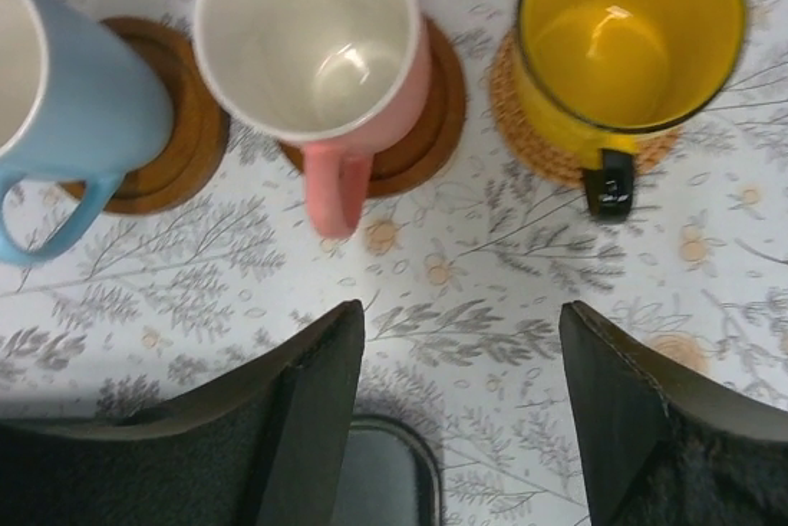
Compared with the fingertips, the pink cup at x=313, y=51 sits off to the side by 7.6 cm left.
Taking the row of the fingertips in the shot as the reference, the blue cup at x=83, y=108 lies above it.
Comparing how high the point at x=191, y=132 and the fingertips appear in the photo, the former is higher.
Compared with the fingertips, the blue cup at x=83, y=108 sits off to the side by 15.5 cm left.
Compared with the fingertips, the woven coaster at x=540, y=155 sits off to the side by 4.1 cm right.
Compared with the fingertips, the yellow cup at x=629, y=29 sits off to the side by 8.5 cm right.
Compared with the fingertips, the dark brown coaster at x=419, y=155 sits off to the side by 2.4 cm left.
